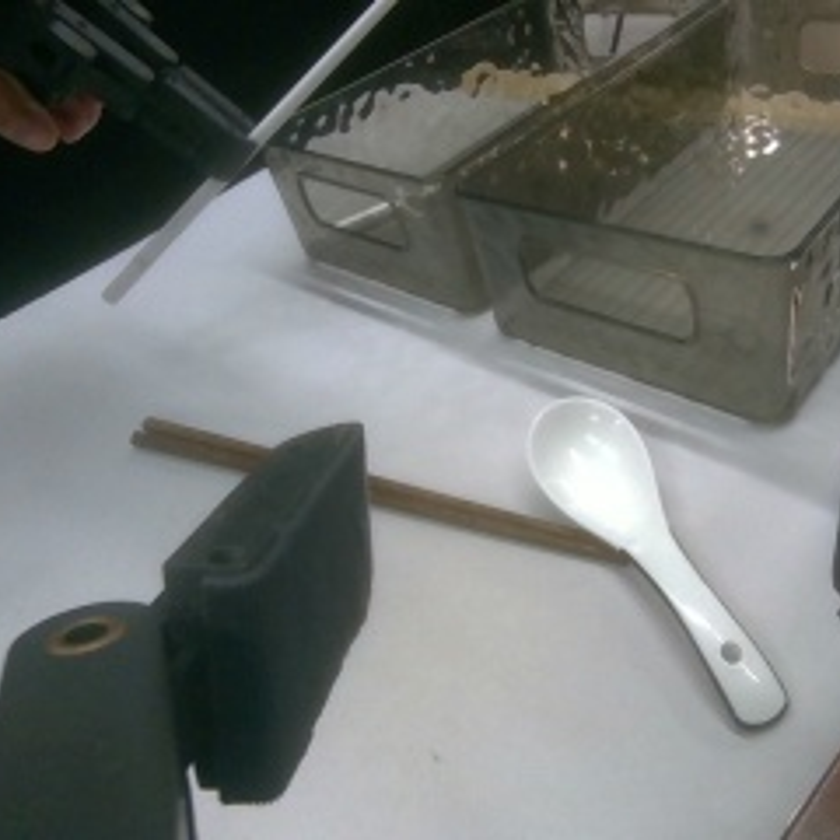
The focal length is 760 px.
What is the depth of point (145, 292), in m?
0.479
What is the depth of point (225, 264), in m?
0.484
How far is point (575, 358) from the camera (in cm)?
34.4
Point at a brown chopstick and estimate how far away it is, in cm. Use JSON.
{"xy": [162, 435], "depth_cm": 35.9}
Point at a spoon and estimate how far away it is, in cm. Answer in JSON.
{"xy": [582, 453], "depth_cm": 28.7}
